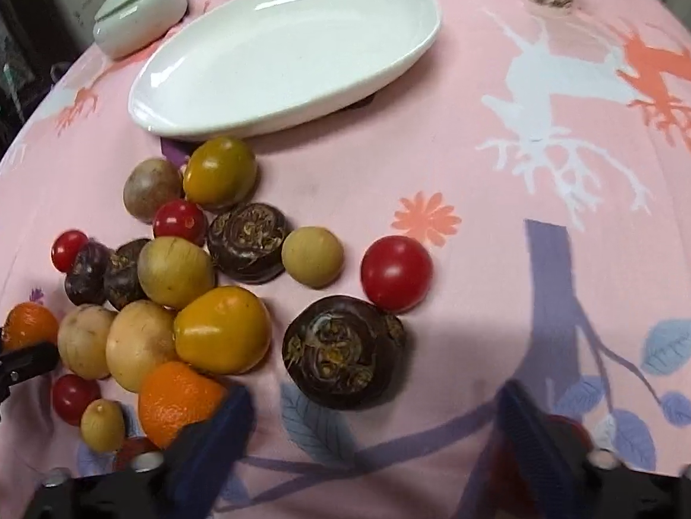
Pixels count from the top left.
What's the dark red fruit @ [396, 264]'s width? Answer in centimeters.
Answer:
It's about 2.9cm across.
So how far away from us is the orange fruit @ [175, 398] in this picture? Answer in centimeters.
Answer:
11.8cm, roughly.
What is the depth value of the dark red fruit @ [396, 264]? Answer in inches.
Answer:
Roughly 5.7in.
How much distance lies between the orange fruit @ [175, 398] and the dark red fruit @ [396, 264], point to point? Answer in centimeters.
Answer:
Estimated: 10.1cm.
